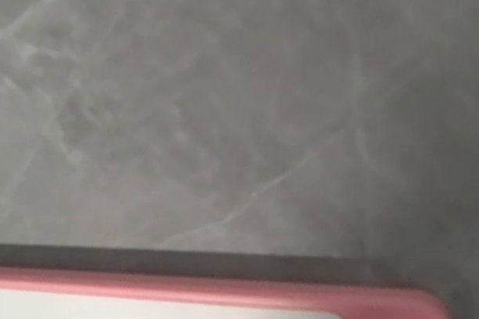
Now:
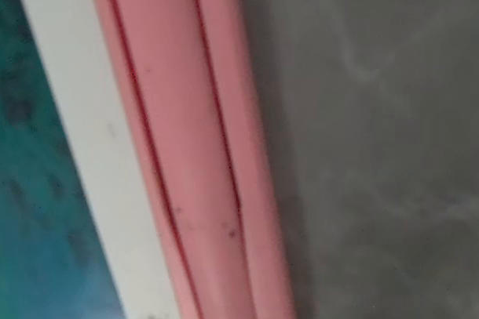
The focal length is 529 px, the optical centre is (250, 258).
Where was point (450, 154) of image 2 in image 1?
out of view
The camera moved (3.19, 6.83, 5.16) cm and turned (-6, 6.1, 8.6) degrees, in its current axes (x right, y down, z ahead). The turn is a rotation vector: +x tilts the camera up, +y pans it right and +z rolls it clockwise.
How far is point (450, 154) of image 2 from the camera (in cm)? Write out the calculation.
Same point in image 1: out of view, so can't triangulate
Depth ≈ 6.5 cm
